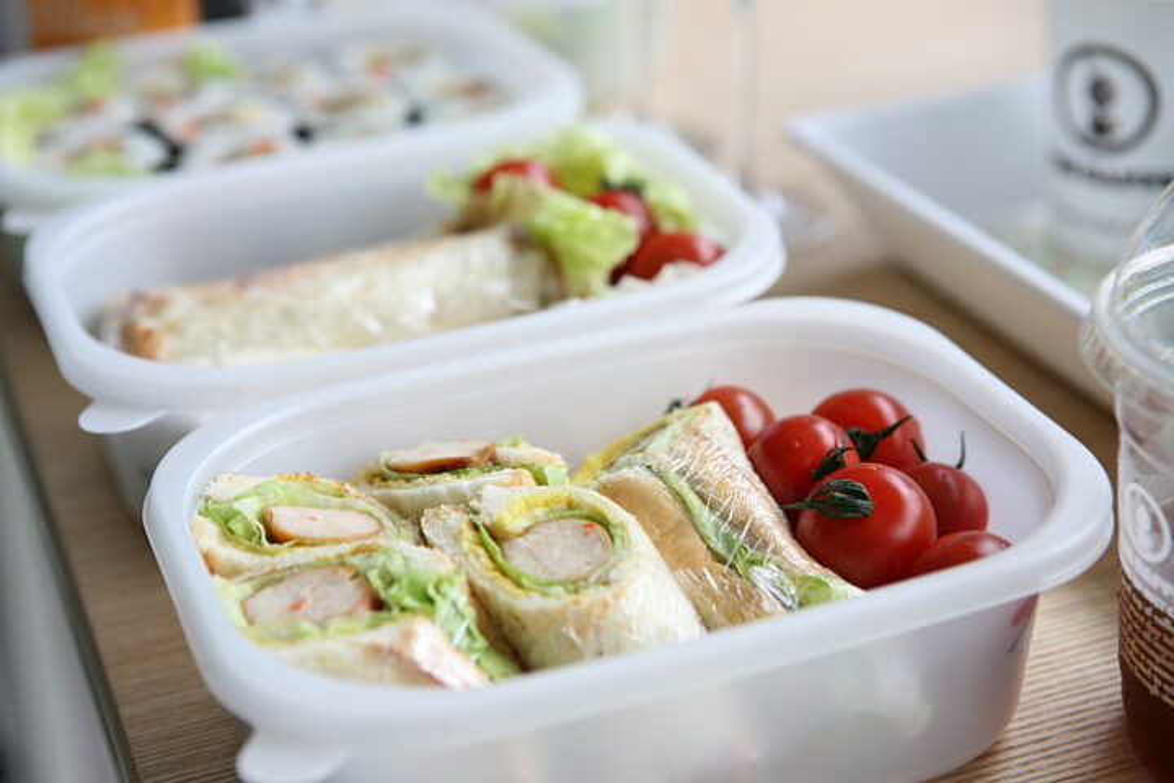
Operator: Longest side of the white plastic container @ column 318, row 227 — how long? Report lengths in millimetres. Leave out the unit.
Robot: 185
